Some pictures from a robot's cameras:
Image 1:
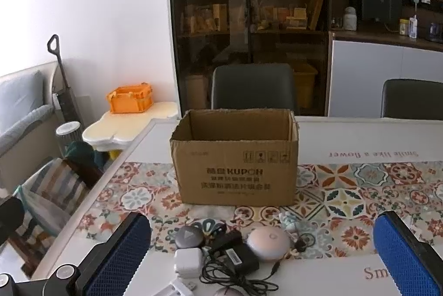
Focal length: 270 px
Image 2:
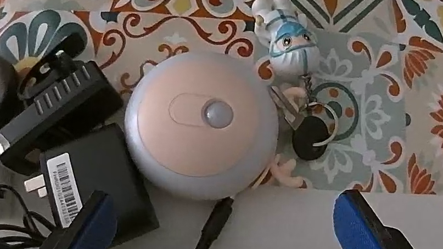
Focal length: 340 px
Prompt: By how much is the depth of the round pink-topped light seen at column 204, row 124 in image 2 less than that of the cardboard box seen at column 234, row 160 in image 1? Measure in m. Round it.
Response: 0.34 m

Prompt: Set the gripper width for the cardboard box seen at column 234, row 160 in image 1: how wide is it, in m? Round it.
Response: 0.23 m

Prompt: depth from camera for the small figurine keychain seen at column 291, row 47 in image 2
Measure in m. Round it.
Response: 0.16 m

